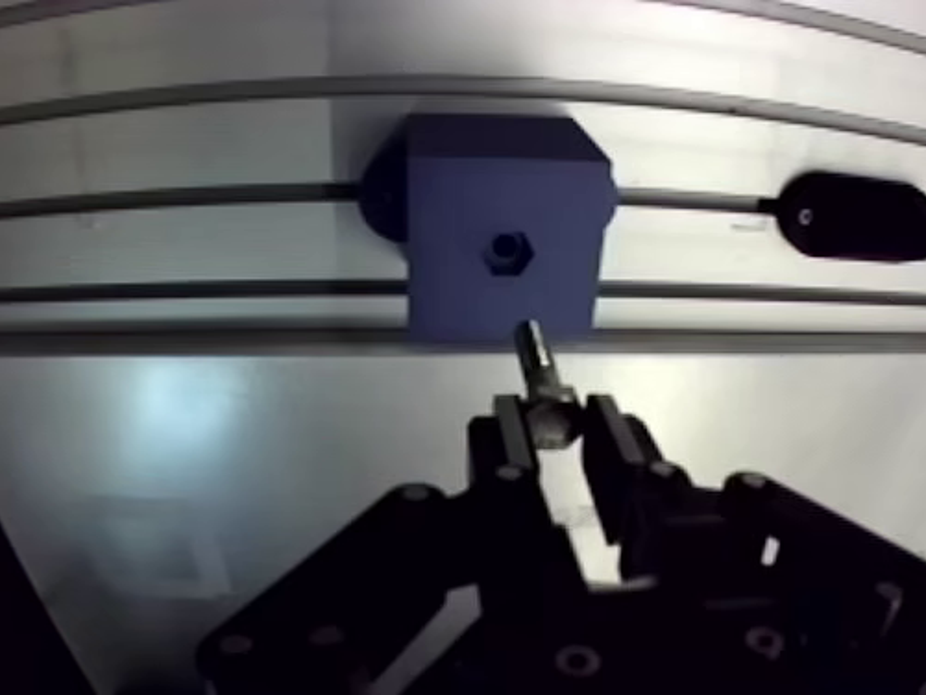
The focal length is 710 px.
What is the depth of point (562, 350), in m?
0.359
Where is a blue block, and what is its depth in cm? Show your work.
Pixel: (503, 250)
Edge pixels: (488, 117), (488, 342)
Size in the image = 342 - 117 = 225 px
Actual size ~ 9.3 cm
Distance from the camera = focal length * actual size / size in the image = 710 * 9.3 / 225 = 29.3 cm
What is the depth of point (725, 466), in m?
0.404
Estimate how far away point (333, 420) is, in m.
0.377
